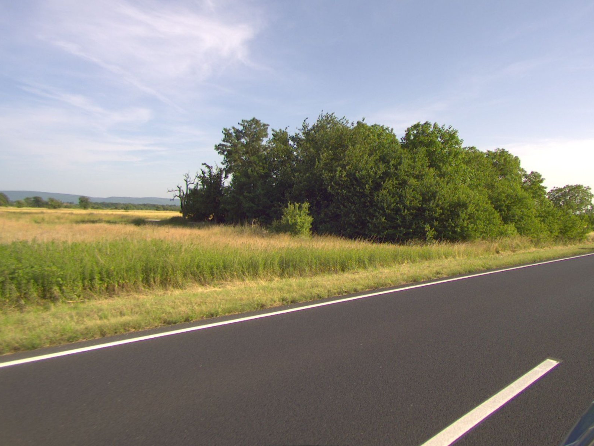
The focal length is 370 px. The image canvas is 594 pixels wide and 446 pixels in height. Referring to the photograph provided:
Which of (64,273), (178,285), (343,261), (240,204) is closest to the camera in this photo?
(64,273)

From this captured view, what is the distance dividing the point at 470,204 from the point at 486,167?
718 inches

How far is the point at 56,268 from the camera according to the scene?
841 cm

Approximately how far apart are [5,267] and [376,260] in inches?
474

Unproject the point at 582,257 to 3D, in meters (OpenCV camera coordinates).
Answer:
(12.34, 1.44, 15.54)

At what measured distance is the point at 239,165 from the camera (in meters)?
48.4

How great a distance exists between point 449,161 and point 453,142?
2897mm

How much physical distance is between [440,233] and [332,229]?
30.9ft

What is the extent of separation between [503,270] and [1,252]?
1389 centimetres

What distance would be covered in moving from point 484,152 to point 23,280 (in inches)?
1727

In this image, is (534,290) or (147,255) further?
(147,255)

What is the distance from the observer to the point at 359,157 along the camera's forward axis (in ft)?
108

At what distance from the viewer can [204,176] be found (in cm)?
5035

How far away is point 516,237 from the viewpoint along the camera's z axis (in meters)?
26.5

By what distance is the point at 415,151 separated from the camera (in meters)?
31.8

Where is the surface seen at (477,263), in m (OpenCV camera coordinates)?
(6.18, 1.33, 12.43)

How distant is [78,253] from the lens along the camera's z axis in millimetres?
10150

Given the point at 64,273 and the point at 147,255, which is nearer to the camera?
the point at 64,273

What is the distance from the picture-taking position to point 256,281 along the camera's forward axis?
10568 millimetres

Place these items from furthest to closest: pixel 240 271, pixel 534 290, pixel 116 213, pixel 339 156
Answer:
pixel 116 213, pixel 339 156, pixel 240 271, pixel 534 290

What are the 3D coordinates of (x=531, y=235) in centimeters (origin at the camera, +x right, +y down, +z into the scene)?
(1728, 91, 2663)

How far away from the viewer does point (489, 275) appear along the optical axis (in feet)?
33.7
